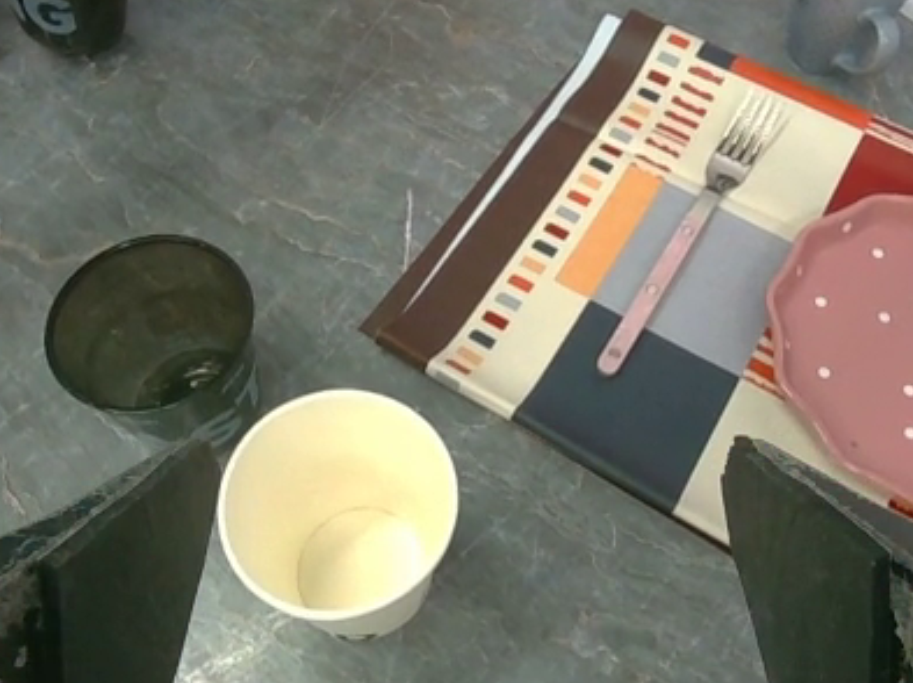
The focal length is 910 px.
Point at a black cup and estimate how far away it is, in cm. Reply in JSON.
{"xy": [152, 319], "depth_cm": 44.6}
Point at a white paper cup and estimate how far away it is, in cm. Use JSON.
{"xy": [338, 500], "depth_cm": 42.5}
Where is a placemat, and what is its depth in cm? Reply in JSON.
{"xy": [509, 307], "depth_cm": 50.4}
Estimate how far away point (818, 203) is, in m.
0.544
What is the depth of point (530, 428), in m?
0.460
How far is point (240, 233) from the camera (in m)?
0.527
